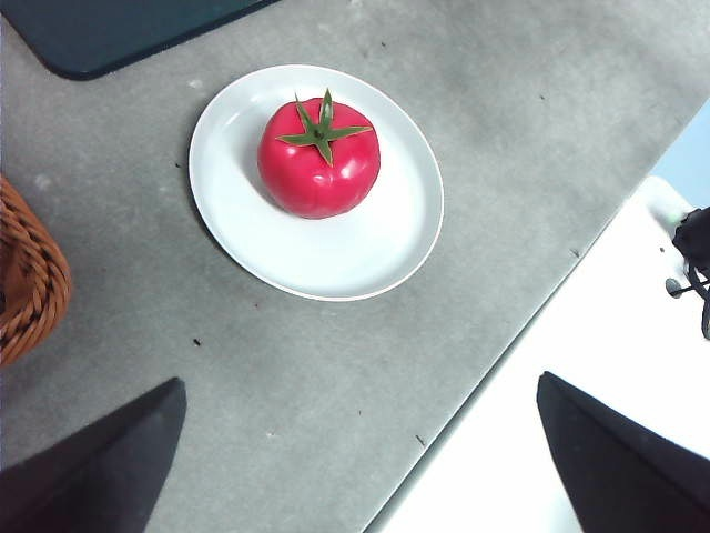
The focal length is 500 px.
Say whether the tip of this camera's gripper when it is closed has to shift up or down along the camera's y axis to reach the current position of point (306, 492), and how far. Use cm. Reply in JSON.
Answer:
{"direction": "down", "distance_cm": 10.5}

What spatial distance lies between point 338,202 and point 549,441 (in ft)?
0.763

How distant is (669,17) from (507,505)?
0.618 m

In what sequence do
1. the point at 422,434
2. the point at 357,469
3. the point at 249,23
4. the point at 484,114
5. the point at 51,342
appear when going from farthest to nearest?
the point at 484,114 > the point at 249,23 > the point at 422,434 > the point at 357,469 > the point at 51,342

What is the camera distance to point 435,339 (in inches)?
14.42

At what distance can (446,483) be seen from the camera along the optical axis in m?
0.333

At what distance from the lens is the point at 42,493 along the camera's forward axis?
0.075 meters

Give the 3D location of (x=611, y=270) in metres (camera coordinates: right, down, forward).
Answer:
(0.218, 0.003, 0.445)

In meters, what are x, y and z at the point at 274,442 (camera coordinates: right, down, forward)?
(-0.054, 0.106, 0.306)

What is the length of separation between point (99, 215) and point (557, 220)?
0.360m

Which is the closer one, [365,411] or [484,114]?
[365,411]

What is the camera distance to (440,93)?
0.449m

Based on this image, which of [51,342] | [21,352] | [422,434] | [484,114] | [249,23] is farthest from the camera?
[484,114]

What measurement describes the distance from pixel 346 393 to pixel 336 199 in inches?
5.00

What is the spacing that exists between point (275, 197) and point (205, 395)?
13.2 cm

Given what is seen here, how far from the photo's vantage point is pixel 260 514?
0.954 ft

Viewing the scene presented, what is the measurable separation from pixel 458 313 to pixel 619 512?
0.292m

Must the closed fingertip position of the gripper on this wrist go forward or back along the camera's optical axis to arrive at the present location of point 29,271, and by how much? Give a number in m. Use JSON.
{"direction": "forward", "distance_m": 0.115}

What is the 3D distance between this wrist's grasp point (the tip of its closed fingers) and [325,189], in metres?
0.207

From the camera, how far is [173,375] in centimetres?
29.9

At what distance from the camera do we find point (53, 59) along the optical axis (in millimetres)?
330

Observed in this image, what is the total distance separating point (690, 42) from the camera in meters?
0.622

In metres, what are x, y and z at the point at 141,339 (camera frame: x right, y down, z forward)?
(-0.131, 0.043, 0.300)

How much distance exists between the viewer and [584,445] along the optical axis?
99mm

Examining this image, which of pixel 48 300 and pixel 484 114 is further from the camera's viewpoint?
pixel 484 114

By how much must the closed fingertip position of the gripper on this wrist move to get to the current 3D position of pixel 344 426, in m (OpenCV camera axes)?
(-0.013, 0.073, 0.200)

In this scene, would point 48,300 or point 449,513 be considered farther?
point 449,513
